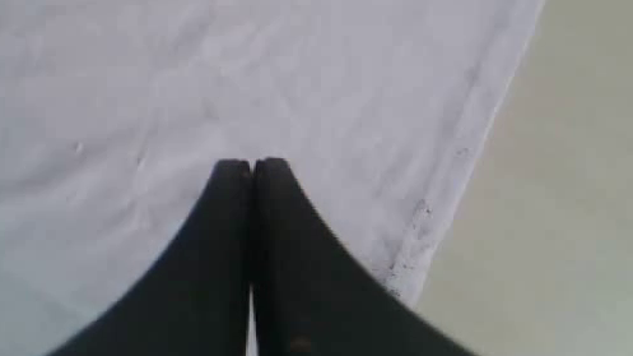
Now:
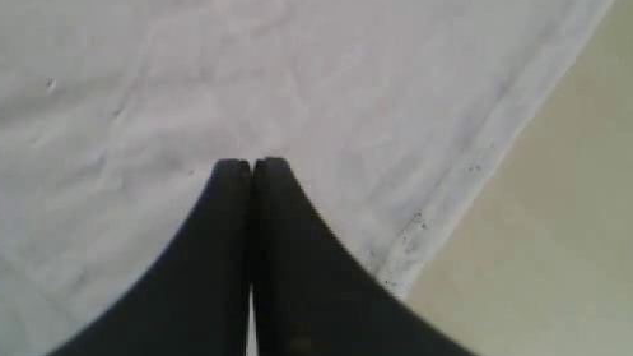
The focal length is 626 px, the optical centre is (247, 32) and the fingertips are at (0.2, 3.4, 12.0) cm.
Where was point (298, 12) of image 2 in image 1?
[278, 45]
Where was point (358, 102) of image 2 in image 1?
[347, 112]
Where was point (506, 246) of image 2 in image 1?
[507, 218]
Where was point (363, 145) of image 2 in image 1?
[359, 148]
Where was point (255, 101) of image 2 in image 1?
[256, 127]
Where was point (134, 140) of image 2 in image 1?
[157, 181]
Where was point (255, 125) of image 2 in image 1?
[261, 149]
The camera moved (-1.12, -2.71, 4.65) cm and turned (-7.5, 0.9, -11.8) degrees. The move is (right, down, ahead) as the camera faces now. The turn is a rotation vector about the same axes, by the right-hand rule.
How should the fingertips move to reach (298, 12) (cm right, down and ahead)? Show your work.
Same point in image 1: (278, 45)
Lens distortion: small
With the camera's turn undone = (278, 45) rotated by (7.5, -0.9, 11.8) degrees = (273, -32)
Disparity in y = -32 - 12 = -44 px
Pixels from centre = -32 - 32 = -64 px
Depth = (focal length × move down - pixels from centre × move ahead) / disparity = (626 × (-2.71) - (-64) × 4.65) / (-44) = (-1696.46 - (-297.6)) / (-44) = -1398.86 / (-44) = 31.8 cm
Right of the camera = (x - centre x) × depth / focal length = (298 - 247) × 31.8 / 626 = 2.6 cm
Down from the camera = (y - centre y) × depth / focal length = (12 - 32) × 31.8 / 626 = -1.0 cm
Offset = (right, down, depth) - fingertips = (2.6, -1.0, 31.8) - (0.2, 3.4, 12.0) = (2.4, -4.4, 19.8) cm
Would closing now pinch that exact spot? no
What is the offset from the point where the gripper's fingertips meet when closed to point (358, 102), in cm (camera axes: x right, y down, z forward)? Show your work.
Same point in image 1: (347, 112)
Lens distortion: small
With the camera's turn undone = (347, 112) rotated by (7.5, -0.9, 11.8) degrees = (326, 48)
Disparity in y = 48 - 102 = -54 px
Pixels from centre = 48 - 32 = 16 px
Depth = (focal length × move down - pixels from centre × move ahead) / disparity = (626 × (-2.71) - 16 × 4.65) / (-54) = (-1696.46 - 74.4) / (-54) = -1770.86 / (-54) = 32.8 cm
Right of the camera = (x - centre x) × depth / focal length = (358 - 247) × 32.8 / 626 = 5.8 cm
Down from the camera = (y - centre y) × depth / focal length = (102 - 32) × 32.8 / 626 = 3.7 cm
Offset = (right, down, depth) - fingertips = (5.8, 3.7, 32.8) - (0.2, 3.4, 12.0) = (5.6, 0.3, 20.8) cm
Would closing now pinch that exact spot? no
